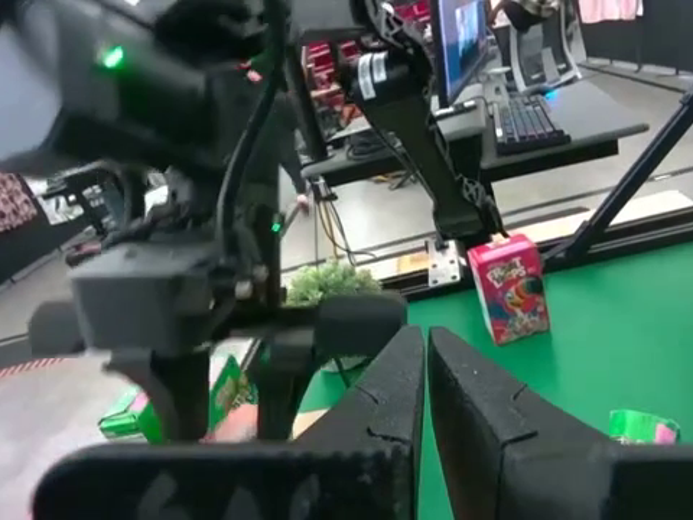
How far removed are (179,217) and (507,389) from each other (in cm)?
18.4

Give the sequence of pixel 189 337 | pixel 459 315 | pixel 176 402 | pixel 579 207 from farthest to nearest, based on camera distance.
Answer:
pixel 579 207 → pixel 459 315 → pixel 176 402 → pixel 189 337

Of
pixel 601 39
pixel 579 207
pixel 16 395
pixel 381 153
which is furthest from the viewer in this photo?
pixel 601 39

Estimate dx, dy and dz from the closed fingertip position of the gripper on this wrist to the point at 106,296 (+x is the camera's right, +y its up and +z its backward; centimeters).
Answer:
(-10.8, 0.6, -7.3)

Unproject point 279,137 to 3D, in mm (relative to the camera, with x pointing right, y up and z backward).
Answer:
(-35, 64, -251)

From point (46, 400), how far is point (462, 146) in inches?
105.99

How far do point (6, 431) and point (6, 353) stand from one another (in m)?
1.158

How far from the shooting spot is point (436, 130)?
0.527 metres

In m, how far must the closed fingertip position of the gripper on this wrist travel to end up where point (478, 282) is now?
0.457

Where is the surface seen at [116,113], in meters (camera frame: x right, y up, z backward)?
(-0.082, 0.053, -0.174)

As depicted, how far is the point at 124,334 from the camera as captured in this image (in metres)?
0.184

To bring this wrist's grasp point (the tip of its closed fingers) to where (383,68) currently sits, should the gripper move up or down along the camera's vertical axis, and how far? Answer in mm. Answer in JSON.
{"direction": "up", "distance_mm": 207}

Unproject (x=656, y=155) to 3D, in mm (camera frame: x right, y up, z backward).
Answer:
(411, 139, -587)

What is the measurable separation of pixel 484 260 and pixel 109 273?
1.406ft

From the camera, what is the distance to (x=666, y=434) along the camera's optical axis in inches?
10.53

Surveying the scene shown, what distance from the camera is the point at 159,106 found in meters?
0.188

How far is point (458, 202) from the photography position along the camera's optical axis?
62.3cm

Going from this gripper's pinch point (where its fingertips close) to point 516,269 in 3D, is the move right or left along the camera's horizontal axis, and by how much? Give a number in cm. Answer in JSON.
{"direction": "right", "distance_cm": 17.9}

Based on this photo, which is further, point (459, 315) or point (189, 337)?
point (459, 315)

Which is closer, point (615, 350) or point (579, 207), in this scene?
point (615, 350)

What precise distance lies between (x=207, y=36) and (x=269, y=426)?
186mm

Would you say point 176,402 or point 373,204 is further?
point 373,204

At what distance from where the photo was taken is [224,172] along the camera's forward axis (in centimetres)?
22.5

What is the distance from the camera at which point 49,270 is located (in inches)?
201.53

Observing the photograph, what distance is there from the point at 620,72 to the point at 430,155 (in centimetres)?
545.7

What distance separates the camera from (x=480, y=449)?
2.53 inches

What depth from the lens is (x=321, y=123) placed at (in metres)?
1.180
